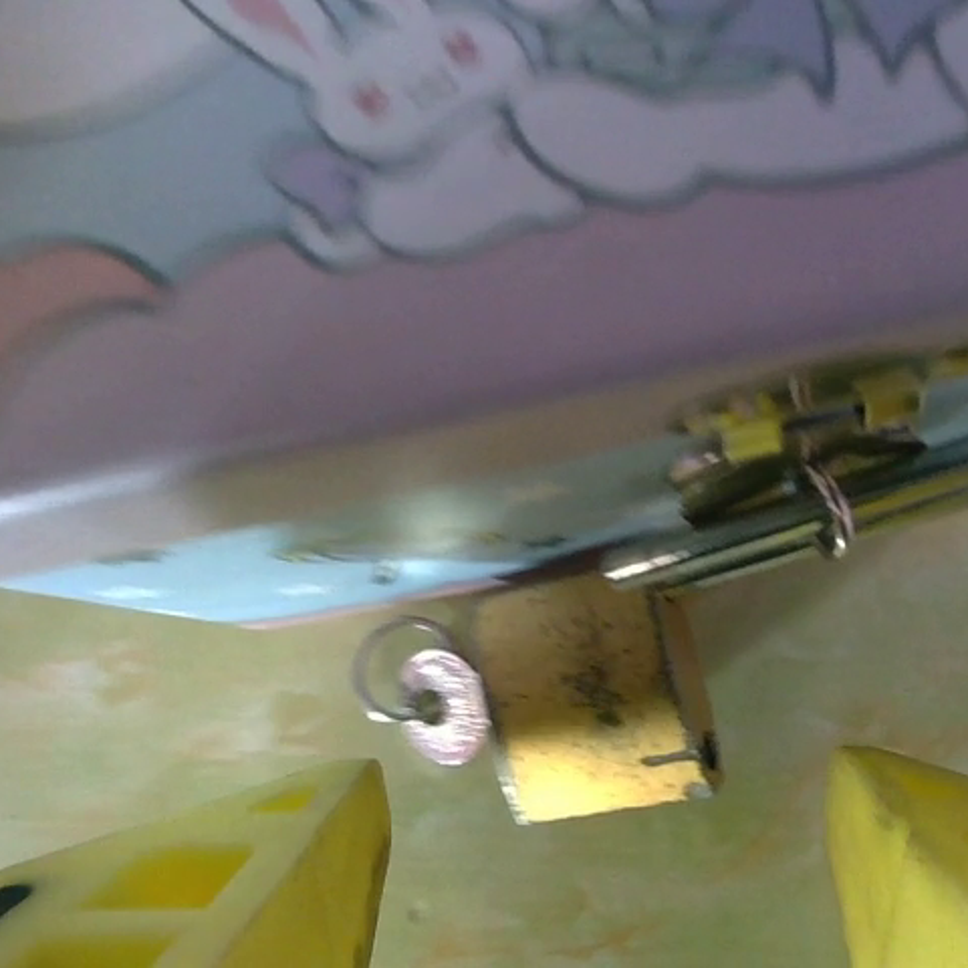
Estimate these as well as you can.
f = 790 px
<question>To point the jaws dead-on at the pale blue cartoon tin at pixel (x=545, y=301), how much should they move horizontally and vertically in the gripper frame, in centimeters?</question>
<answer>Left: 0.4 centimetres; up: 6.3 centimetres</answer>
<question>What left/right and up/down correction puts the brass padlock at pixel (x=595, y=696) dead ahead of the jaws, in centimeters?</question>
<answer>Left: 0.1 centimetres; up: 1.1 centimetres</answer>
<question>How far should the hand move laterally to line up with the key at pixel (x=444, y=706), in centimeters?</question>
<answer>Left: 2.3 centimetres</answer>
